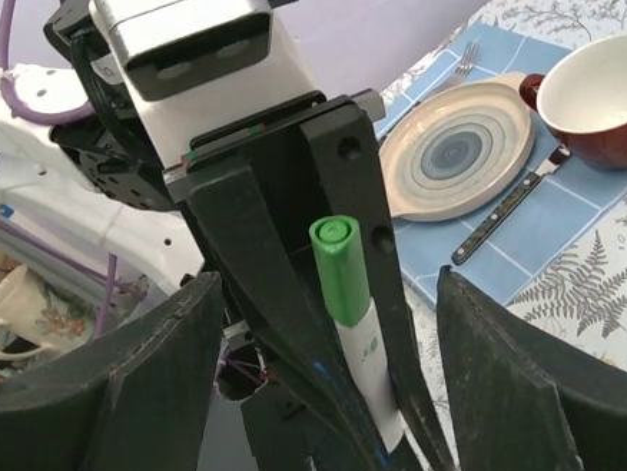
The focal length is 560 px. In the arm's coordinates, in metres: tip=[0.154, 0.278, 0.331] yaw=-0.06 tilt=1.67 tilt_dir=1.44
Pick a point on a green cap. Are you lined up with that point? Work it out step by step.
Green cap: pixel (339, 262)
Going straight down, the gripper lands at: (335, 287)
Gap right in the picture ≈ 0.009 m
Gap up in the picture ≈ -0.003 m
Picture right, in the arm's axes = (cos(yaw), sin(yaw)) = (cos(-0.06), sin(-0.06)) = (0.998, -0.060)
Picture up, in the arm's axes = (-sin(yaw), cos(yaw)) = (0.060, 0.998)
Move = gap right × picture right + gap up × picture up = 0.009 × (0.998, -0.060) + (-0.003) × (0.060, 0.998) = (0.009, -0.004) m
New position = tip + move = (0.154, 0.278) + (0.009, -0.004) = (0.163, 0.274) m
Length of the move = √(0.009² + (-0.004)²) = 0.010 m
Lined up (within 0.02 m)? 0.010 < 0.02, so yes
